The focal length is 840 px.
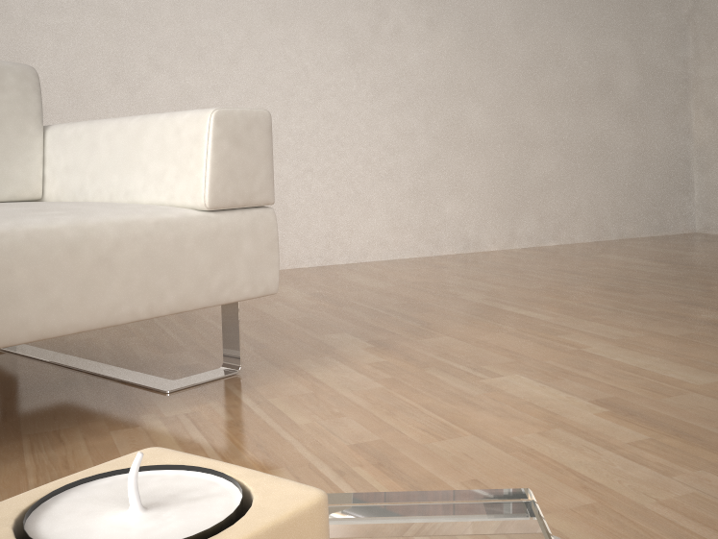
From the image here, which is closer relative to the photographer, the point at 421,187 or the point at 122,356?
the point at 122,356

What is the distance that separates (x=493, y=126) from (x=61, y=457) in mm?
2997

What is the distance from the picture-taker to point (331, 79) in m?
3.64

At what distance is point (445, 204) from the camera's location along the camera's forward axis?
12.9 ft

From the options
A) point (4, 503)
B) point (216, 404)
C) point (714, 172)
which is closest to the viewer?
point (4, 503)

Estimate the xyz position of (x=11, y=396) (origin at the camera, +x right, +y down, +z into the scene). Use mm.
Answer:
(-720, 259, 1783)

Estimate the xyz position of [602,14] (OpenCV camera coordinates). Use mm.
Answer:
(1247, -1301, 4195)

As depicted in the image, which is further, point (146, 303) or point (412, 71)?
point (412, 71)

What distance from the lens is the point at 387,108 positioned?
3.77 meters

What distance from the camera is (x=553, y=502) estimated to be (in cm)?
117

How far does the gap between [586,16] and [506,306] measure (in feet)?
7.21

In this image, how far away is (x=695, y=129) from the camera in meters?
4.49

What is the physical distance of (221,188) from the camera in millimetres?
1642

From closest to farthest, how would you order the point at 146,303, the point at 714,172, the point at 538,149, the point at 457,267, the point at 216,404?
1. the point at 146,303
2. the point at 216,404
3. the point at 457,267
4. the point at 538,149
5. the point at 714,172

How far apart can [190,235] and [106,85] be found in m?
1.92

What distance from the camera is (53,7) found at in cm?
315

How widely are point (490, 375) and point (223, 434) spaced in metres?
0.61

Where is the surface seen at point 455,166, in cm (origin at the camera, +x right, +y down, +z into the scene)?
(45, -48, 394)

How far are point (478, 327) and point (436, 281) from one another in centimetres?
84

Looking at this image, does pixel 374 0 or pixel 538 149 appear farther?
pixel 538 149

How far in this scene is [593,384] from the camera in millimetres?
1716

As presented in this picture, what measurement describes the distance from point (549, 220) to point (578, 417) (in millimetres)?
2772

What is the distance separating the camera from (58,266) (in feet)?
4.57
